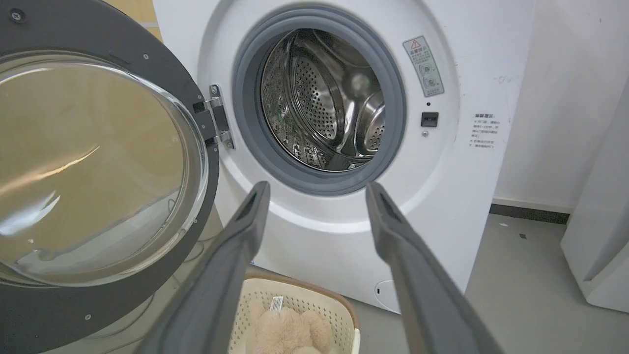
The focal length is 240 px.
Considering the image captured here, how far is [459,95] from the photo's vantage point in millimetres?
310

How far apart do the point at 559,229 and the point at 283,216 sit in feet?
2.91

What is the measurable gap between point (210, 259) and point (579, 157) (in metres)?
0.99

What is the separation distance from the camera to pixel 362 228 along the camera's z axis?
1.578 ft

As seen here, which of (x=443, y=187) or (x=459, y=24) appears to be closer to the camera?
(x=459, y=24)

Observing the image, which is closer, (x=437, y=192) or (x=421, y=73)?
(x=421, y=73)

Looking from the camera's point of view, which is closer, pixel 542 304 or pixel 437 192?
pixel 437 192

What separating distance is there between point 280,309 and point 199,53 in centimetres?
53.5

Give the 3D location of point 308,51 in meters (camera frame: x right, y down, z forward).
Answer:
(-0.016, -0.391, 0.767)

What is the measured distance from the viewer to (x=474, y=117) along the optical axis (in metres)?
0.31

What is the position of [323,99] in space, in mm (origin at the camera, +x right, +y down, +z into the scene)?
(30, -248, 800)

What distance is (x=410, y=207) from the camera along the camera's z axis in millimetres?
417

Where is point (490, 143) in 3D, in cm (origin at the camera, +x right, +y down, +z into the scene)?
(23.4, -4.1, 31.6)

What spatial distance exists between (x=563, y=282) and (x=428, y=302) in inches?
33.47

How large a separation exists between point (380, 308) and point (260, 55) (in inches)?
23.92

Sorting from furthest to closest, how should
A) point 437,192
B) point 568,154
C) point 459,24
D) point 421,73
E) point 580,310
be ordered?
1. point 568,154
2. point 580,310
3. point 437,192
4. point 421,73
5. point 459,24

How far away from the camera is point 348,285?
0.58m

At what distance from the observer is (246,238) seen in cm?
8.4

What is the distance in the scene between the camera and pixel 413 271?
71mm

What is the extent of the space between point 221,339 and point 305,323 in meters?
0.49

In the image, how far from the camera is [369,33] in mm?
336

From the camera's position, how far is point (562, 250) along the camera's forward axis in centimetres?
65.4

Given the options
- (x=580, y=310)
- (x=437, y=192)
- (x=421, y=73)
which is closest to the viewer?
(x=421, y=73)
